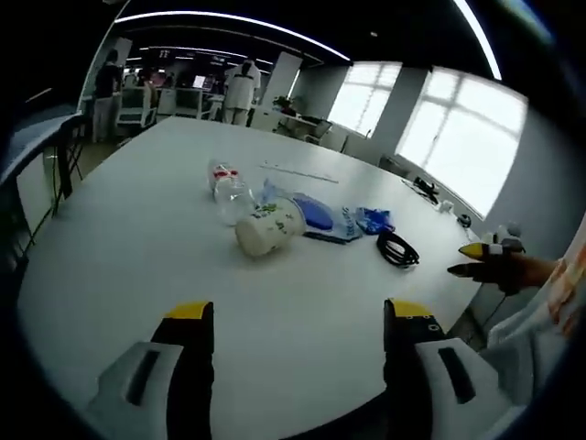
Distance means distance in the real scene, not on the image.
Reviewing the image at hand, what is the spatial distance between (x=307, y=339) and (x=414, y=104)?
344.2 centimetres

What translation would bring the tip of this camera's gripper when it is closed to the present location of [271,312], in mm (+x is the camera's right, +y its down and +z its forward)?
(-28, 56, 74)

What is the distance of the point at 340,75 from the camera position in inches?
159.37

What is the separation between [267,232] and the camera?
0.24 m

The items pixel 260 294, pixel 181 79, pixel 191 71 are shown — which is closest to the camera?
pixel 260 294

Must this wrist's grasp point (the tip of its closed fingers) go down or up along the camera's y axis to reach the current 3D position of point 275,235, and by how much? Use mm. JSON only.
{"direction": "up", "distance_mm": 28}

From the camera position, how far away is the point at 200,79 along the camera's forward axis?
7.384 feet

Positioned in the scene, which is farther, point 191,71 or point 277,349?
point 191,71

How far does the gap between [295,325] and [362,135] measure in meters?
3.93

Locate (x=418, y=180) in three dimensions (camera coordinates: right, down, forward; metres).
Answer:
(1.199, -0.374, 1.636)

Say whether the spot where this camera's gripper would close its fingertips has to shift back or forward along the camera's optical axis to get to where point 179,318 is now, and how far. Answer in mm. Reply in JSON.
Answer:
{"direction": "back", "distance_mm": 48}

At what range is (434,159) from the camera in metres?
2.12

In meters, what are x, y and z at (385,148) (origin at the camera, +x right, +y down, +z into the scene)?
(1.476, -1.191, 2.926)

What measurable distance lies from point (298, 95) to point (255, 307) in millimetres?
7163

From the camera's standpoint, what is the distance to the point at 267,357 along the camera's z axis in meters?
0.15

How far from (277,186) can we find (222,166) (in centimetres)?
17.1

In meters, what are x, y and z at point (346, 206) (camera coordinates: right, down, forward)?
(0.130, -0.030, 0.517)

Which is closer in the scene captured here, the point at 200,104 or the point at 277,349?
the point at 277,349

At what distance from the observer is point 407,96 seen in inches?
94.48

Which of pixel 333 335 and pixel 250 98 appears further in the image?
pixel 250 98

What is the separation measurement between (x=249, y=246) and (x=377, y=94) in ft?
13.39

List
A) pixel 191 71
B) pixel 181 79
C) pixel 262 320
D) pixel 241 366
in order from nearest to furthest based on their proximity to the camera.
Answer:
pixel 241 366 < pixel 262 320 < pixel 181 79 < pixel 191 71

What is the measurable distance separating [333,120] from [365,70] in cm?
156.0

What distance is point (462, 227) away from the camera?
3.667ft

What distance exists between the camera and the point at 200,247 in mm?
234

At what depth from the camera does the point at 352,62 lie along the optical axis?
3.58 meters

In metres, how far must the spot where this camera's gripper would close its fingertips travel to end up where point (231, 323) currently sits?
0.10
